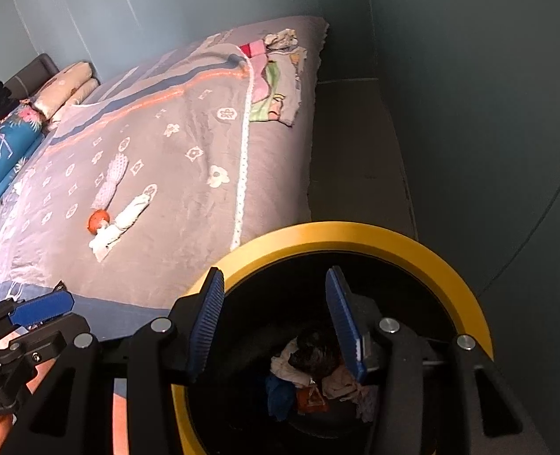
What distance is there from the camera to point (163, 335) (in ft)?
0.25

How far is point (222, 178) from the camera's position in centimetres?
41.1

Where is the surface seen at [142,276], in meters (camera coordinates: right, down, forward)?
(-0.196, 0.074, 0.348)

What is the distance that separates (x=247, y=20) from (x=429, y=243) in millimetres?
1502

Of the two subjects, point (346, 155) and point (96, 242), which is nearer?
point (96, 242)

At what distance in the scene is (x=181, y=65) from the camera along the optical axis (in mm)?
791

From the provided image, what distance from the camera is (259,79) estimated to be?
598 millimetres

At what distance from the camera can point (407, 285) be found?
22.2 centimetres

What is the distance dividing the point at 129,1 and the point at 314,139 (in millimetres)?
1580

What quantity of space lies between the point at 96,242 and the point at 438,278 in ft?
1.64

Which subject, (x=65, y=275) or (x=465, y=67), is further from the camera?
(x=65, y=275)

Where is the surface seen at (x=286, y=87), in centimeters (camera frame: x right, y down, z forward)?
(1.8, -33.8, 59.3)

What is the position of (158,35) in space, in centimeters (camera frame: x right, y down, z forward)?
(-82.1, -126.5, 133.7)

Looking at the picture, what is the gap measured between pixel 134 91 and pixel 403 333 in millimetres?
1073

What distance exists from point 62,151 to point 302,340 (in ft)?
3.54

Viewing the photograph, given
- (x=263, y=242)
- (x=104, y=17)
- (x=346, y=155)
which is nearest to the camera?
(x=263, y=242)

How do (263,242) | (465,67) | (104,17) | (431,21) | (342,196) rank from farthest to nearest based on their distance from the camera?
(104,17)
(342,196)
(431,21)
(465,67)
(263,242)

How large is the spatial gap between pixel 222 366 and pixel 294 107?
50.5 cm

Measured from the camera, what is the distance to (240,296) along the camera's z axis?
0.26 meters

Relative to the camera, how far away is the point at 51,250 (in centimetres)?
46.6

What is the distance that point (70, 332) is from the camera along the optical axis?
10.7cm

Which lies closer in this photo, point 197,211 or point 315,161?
point 197,211

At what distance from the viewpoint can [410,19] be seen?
0.51 m
